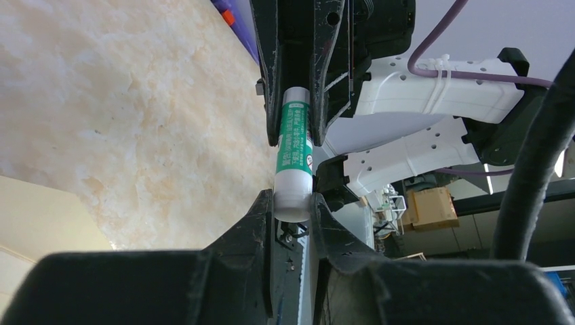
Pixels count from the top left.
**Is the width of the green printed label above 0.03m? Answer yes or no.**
no

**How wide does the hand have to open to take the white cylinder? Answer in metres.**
For the white cylinder, the width is 0.018m.

